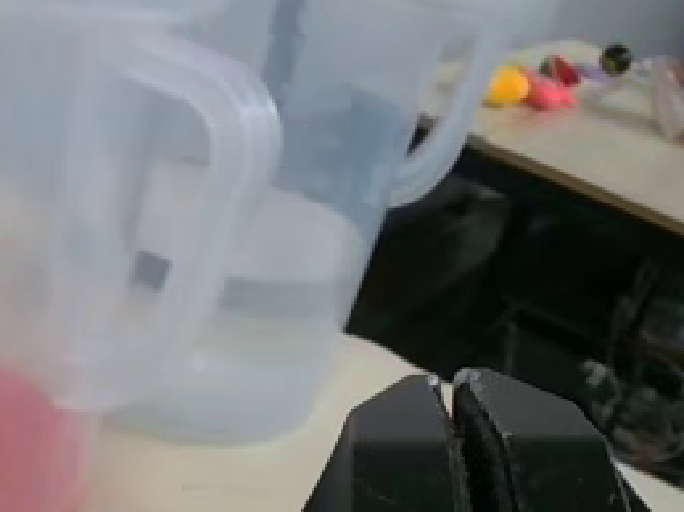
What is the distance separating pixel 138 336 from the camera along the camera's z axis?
342 millimetres

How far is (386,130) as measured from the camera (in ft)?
1.76

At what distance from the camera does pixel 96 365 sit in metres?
0.35

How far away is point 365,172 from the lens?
1.775 ft

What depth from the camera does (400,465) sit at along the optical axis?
0.07m

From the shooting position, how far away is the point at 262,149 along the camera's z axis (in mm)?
312

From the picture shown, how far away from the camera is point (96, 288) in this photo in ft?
1.10

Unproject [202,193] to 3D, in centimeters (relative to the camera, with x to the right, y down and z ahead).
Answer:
(-4.2, -1.8, 31.7)

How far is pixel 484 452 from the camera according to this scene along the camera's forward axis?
7.4 cm

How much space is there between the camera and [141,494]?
504 mm

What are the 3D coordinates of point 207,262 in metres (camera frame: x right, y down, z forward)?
(-0.042, 0.003, 0.327)

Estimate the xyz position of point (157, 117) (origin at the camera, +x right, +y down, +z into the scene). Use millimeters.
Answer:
(-55, -41, 315)
